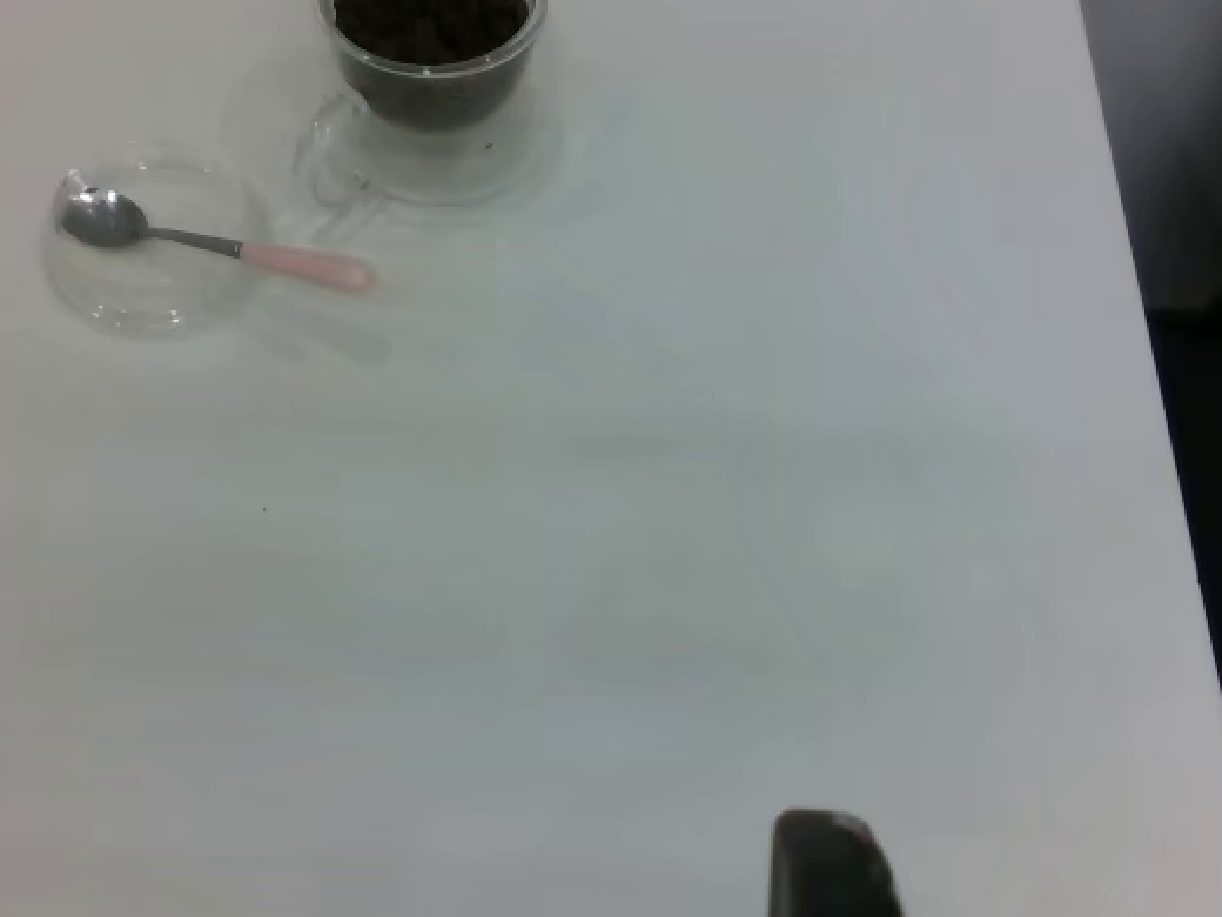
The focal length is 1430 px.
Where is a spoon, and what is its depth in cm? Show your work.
Location: (97, 215)
Edges: (57, 207), (374, 278)
Size in pixels = sqrt((374 - 57)**2 + (278 - 207)**2) = 325 px
True size ~ 13.0 cm
Distance from the camera = focal length * true size / size in pixels = 1430 * 13.0 / 325 = 57.2 cm
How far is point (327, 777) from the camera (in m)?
0.47
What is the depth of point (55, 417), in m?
0.54
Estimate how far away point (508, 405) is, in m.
0.54
